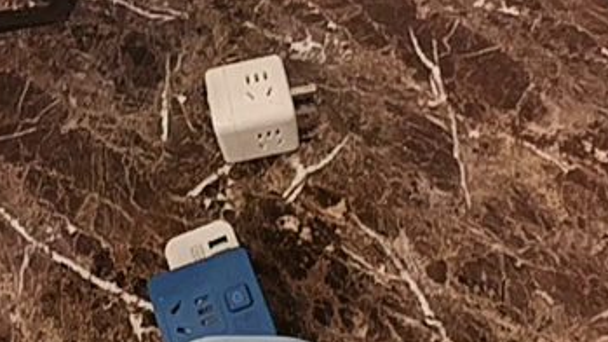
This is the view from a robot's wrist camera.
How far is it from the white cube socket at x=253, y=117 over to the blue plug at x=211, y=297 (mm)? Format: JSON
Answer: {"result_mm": 142}
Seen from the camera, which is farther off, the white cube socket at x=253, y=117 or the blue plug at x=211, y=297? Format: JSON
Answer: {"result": "white cube socket"}
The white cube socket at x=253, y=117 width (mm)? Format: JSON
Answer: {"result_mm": 56}
